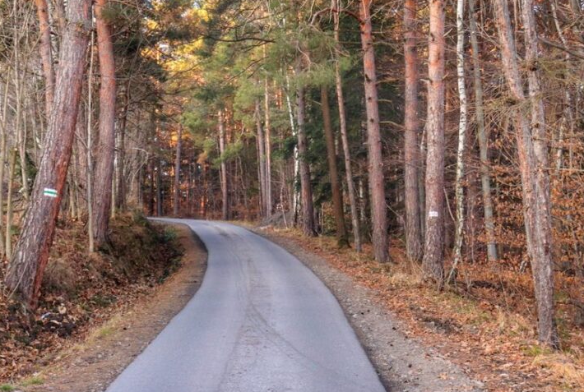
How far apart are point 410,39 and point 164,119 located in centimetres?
1630

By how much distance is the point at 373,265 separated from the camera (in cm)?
2169

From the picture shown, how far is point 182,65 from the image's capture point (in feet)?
145

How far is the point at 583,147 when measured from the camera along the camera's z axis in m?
16.6

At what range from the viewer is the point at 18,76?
14.0m

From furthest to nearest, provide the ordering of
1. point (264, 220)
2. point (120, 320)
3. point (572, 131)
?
1. point (264, 220)
2. point (572, 131)
3. point (120, 320)

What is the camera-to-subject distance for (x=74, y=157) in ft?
70.7

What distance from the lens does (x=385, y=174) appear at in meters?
33.2

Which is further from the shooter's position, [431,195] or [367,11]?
[367,11]

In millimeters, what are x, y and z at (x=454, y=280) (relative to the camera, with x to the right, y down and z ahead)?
(4268, 2239, 18714)

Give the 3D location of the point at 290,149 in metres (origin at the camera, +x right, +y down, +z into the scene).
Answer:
(-0.07, -2.21, 33.29)

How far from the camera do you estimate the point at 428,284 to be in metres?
16.7

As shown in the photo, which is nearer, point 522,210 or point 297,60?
point 522,210

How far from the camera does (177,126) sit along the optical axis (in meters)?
59.7

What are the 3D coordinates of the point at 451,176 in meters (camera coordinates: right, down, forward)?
(7.04, -0.86, 31.54)

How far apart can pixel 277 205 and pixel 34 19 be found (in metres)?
38.5

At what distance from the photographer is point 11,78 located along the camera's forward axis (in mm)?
18448

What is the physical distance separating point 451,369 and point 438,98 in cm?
930

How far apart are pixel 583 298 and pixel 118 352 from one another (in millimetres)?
12216

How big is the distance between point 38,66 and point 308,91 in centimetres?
1288

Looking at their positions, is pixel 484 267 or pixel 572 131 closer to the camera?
pixel 572 131

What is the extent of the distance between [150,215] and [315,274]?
4774 centimetres

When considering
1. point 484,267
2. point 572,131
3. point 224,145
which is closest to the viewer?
point 572,131
